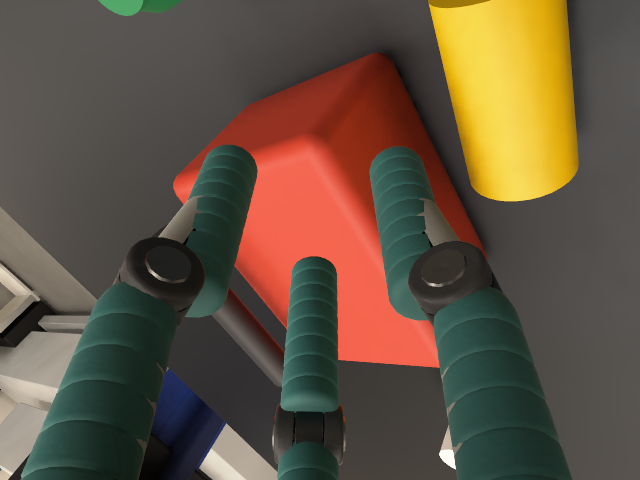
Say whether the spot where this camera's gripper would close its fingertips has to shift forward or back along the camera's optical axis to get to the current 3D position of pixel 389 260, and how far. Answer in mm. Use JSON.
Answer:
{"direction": "back", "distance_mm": 31}

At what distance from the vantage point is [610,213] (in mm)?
239

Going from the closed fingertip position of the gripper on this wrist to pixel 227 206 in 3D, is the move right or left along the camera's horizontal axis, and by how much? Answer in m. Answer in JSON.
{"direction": "left", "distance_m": 0.018}

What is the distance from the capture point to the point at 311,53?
0.827ft

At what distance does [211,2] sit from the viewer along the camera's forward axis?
0.845 ft

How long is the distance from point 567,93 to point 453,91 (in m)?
0.040

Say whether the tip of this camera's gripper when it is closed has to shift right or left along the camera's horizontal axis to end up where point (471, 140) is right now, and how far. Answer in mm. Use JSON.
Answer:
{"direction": "right", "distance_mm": 61}

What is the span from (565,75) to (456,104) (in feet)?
0.125

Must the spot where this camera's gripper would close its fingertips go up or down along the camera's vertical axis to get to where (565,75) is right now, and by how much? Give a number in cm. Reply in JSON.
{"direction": "up", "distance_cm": 5.6}

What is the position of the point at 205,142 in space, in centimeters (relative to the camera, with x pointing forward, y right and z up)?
(33.7, -7.6, 6.5)

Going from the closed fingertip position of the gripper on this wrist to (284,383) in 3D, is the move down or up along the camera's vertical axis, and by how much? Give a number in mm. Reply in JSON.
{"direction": "down", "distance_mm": 37}

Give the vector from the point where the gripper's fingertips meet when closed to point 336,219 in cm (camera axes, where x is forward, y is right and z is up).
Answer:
(7.6, 0.9, 0.6)

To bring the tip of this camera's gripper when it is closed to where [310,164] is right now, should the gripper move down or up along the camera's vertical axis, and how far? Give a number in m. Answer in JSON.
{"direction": "up", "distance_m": 0.027}

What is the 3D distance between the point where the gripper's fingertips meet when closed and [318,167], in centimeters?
6.6

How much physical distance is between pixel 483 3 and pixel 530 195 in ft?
0.256

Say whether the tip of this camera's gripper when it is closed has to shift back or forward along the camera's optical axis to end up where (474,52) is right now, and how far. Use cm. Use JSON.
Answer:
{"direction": "forward", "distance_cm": 4.1}

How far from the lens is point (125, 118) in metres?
0.358

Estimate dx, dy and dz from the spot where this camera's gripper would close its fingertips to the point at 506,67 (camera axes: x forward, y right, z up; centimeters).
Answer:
(4.0, 6.5, 5.6)

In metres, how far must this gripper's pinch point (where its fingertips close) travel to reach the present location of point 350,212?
0.073

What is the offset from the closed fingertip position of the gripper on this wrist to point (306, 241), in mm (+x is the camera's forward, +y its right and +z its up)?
(95, -4, -3)
